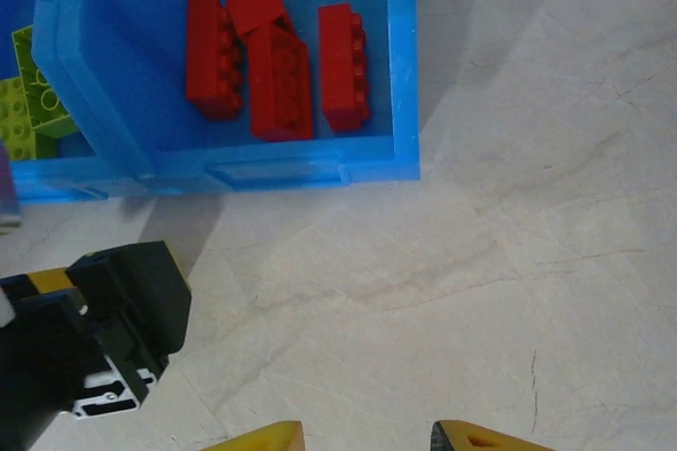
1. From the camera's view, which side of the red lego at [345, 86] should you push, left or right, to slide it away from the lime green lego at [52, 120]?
Left
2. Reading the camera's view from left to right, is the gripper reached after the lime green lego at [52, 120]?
Yes
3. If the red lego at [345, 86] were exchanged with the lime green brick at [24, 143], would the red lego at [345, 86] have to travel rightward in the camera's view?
No
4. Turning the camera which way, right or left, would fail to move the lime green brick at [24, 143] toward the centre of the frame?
Right
